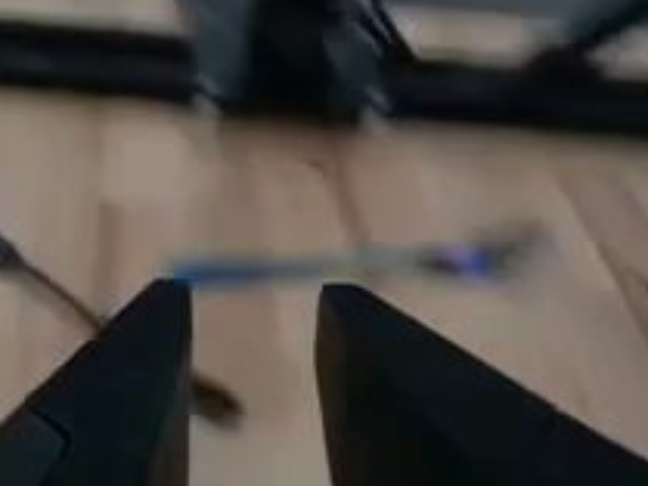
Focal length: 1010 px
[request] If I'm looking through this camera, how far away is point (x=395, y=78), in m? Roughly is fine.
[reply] I'd estimate 0.68 m.
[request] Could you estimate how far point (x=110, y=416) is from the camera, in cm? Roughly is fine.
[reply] About 7 cm from the camera.
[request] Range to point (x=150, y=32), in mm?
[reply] Point (x=150, y=32) sits about 689 mm away.
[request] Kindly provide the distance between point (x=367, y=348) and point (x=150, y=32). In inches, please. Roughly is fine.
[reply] About 25 in, straight-line.
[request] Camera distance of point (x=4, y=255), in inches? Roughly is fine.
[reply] 19 in or so.
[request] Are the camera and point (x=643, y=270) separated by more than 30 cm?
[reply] yes
